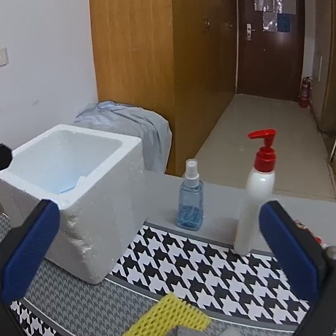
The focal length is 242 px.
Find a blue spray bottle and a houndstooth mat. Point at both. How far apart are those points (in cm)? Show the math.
Blue spray bottle: at (191, 203), depth ≈ 36.7 cm
Houndstooth mat: at (217, 273), depth ≈ 30.2 cm
Gap across the image ≈ 10.1 cm
Depth gap = 36.7 - 30.2 = 6.5 cm
Straight-line distance = √(gap across the image² + depth gap²) = √(10.1² + 6.5²) = 12.0 cm
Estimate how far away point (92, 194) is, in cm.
25.6
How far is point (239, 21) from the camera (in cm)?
323.0
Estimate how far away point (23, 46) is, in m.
1.051
